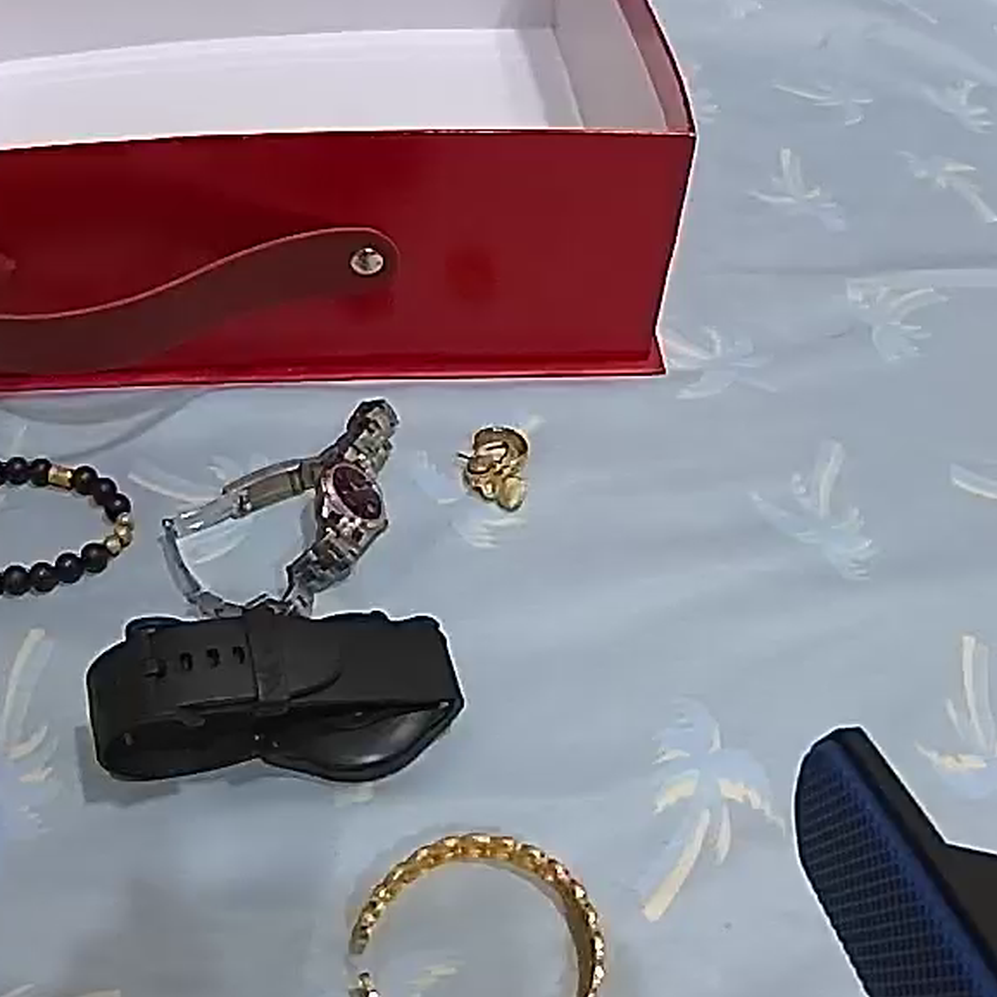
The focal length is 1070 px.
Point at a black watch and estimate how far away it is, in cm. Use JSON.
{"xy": [280, 696], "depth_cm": 23.7}
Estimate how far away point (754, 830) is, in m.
0.243
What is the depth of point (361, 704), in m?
0.249
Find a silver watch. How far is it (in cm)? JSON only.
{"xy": [330, 514], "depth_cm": 29.6}
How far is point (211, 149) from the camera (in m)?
0.287
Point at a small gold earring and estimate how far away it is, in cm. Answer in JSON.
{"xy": [499, 466], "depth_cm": 32.0}
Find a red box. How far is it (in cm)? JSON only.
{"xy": [202, 238], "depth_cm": 31.1}
